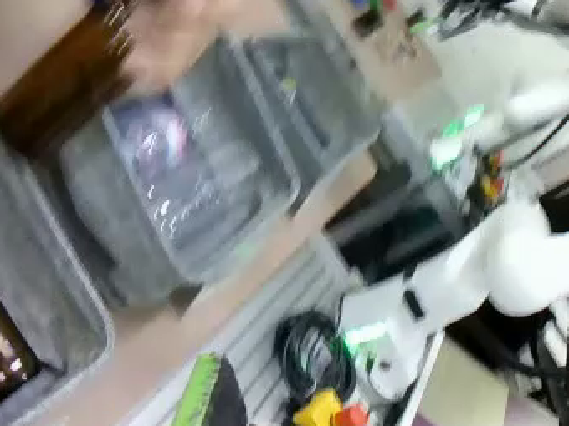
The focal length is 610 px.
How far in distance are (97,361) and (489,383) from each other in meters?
1.027

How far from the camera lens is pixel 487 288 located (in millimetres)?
936

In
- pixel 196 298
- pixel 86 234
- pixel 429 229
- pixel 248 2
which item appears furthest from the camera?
pixel 429 229

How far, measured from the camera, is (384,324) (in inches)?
39.20

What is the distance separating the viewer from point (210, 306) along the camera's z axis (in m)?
0.643

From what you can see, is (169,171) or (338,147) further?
(338,147)

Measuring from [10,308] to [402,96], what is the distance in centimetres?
192.6

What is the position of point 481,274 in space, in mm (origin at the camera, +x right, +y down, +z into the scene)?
(313, 101, 932)

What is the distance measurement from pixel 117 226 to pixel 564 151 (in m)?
2.475

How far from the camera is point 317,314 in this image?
3.209 feet

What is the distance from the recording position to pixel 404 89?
2.224 metres

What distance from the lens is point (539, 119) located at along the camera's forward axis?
76.26 inches

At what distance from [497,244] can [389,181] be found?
1351 mm

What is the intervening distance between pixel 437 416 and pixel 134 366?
708 millimetres

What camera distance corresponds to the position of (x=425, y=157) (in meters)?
2.020

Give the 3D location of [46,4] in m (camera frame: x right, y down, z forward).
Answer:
(-0.278, -0.232, 0.628)

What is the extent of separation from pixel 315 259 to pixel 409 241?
1467mm

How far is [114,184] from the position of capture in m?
0.482

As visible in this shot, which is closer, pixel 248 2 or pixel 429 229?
pixel 248 2

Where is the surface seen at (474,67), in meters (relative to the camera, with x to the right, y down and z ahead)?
(1.131, -0.880, 3.446)

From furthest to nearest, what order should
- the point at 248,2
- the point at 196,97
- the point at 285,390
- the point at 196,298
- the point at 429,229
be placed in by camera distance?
1. the point at 429,229
2. the point at 248,2
3. the point at 285,390
4. the point at 196,97
5. the point at 196,298

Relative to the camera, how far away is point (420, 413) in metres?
1.037

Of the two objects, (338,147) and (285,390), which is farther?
(338,147)
